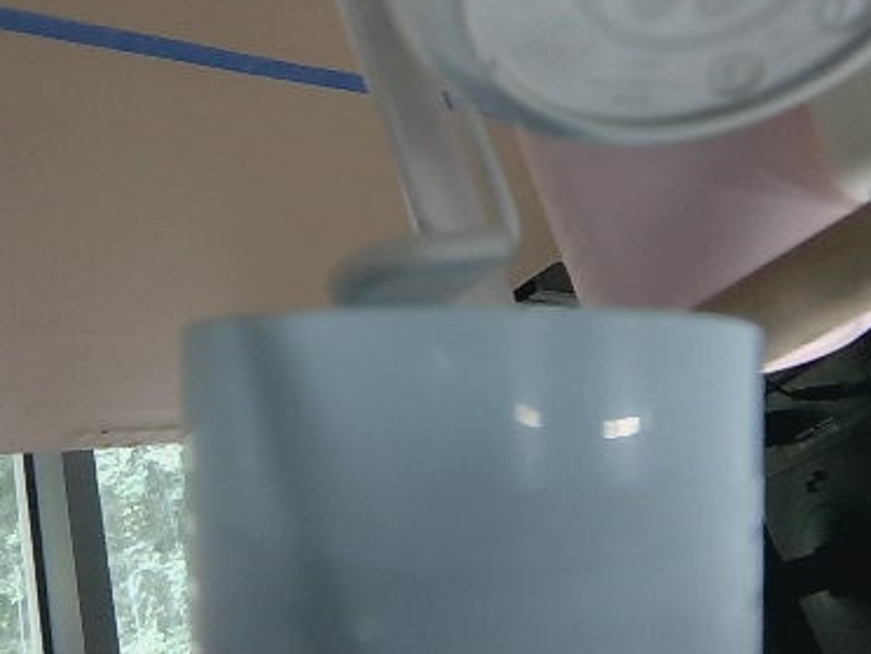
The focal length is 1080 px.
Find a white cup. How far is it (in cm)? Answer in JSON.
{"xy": [478, 523], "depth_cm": 9.6}
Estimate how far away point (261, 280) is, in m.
0.531
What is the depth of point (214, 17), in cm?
34.5
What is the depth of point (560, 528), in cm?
9.8
